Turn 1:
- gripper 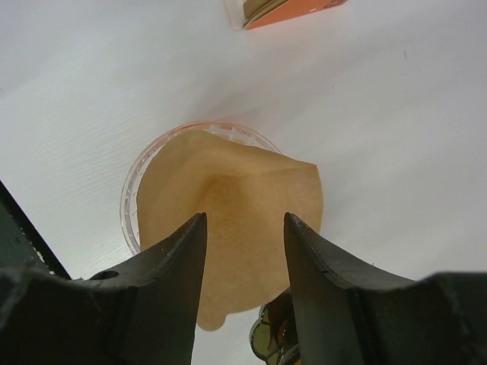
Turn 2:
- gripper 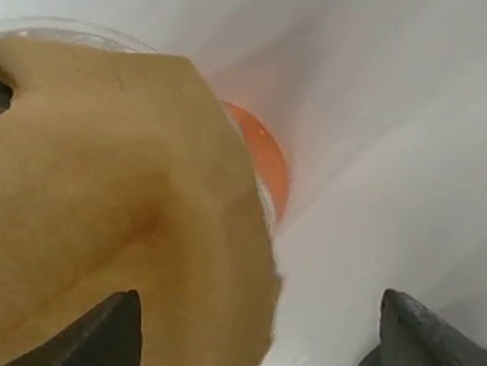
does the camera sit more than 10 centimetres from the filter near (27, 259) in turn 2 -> yes
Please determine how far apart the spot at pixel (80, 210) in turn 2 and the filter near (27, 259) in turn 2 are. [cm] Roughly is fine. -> I get 2 centimetres.
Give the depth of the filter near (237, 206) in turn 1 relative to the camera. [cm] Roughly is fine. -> I'd say 20 centimetres.
